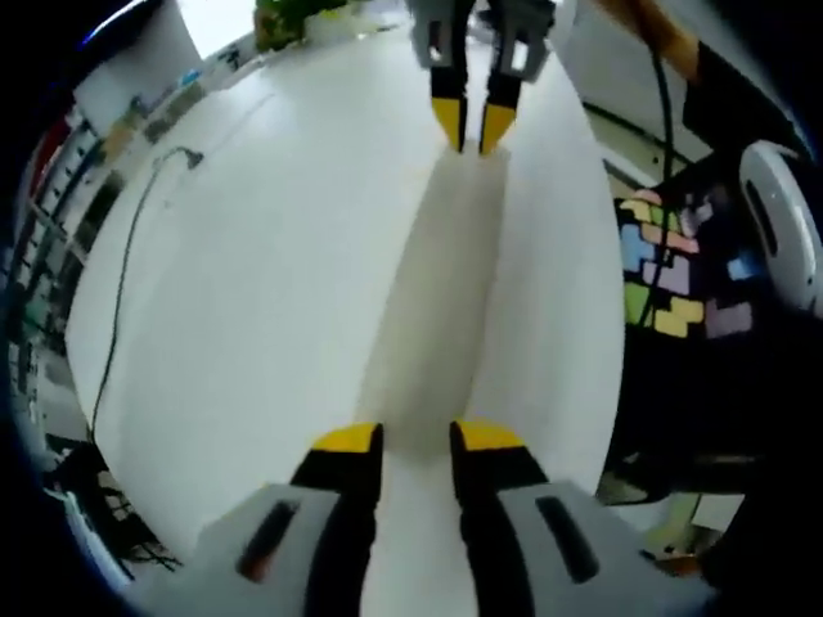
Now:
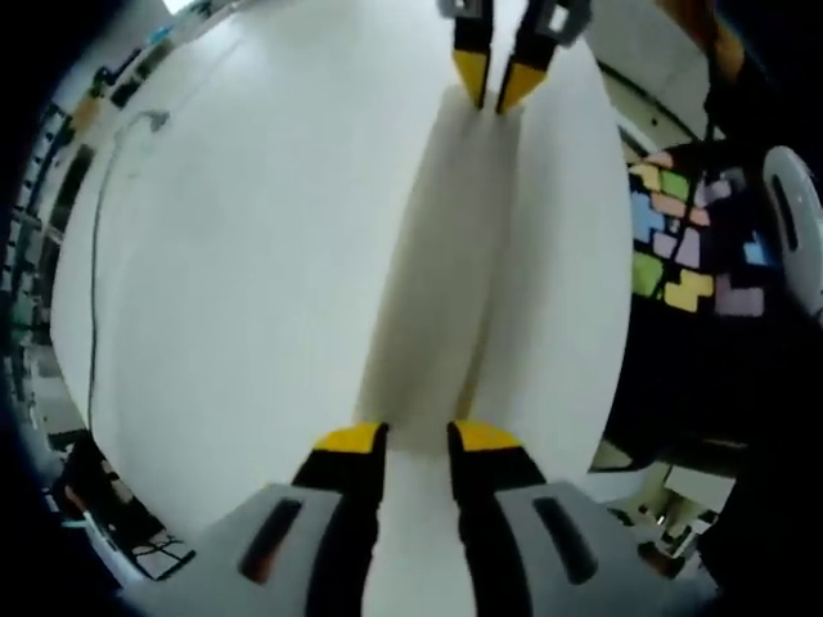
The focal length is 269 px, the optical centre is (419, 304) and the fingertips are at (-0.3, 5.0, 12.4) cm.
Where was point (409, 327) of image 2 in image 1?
[406, 338]
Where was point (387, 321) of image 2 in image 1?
[386, 336]
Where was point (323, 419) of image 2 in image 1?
[322, 425]
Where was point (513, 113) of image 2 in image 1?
[499, 159]
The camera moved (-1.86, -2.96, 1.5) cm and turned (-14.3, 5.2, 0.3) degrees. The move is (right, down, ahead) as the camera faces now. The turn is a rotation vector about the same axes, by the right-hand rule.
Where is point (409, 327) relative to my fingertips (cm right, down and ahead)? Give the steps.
Match in image 1: (406, 338)
Lens distortion: small
Corrected for the turn = (406, 338) rotated by (14.3, -5.2, -0.3) degrees = (381, 271)
Parallax in y = 271 − 327 = -56 px
Pixels from centre = 271 − 304 = -33 px
Depth = (focal length × move down − pixels from centre × move ahead) ÷ parallax = (269 × (-2.96) − (-33) × 1.5) ÷ (-56) = (-796.24 − (-49.5)) ÷ (-56) = -746.74 ÷ (-56) = 13.3 cm
Right of the camera = (x − centre x) × depth ÷ focal length = (409 − 419) × 13.3 ÷ 269 = -0.5 cm
Down from the camera = (y − centre y) × depth ÷ focal length = (327 − 304) × 13.3 ÷ 269 = 1.1 cm
From the fingertips = (right, down, depth) − fingertips = (-0.5, 1.1, 13.3) − (-0.3, 5.0, 12.4) = (-0.2, -3.9, 0.9) cm
Would closing now pinch that exact spot? no
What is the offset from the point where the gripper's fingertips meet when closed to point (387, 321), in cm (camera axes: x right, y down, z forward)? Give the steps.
Match in image 1: (386, 336)
Lens distortion: small
Corrected for the turn = (386, 336) rotated by (14.3, -5.2, -0.3) degrees = (361, 269)
Parallax in y = 269 − 321 = -52 px
Pixels from centre = 269 − 304 = -35 px
Depth = (focal length × move down − pixels from centre × move ahead) ÷ parallax = (269 × (-2.96) − (-35) × 1.5) ÷ (-52) = (-796.24 − (-52.5)) ÷ (-52) = -743.74 ÷ (-52) = 14.3 cm
Right of the camera = (x − centre x) × depth ÷ focal length = (387 − 419) × 14.3 ÷ 269 = -1.7 cm
Down from the camera = (y − centre y) × depth ÷ focal length = (321 − 304) × 14.3 ÷ 269 = 0.9 cm
From the fingertips = (right, down, depth) − fingertips = (-1.7, 0.9, 14.3) − (-0.3, 5.0, 12.4) = (-1.4, -4.1, 1.9) cm
Would closing now pinch that exact spot? no
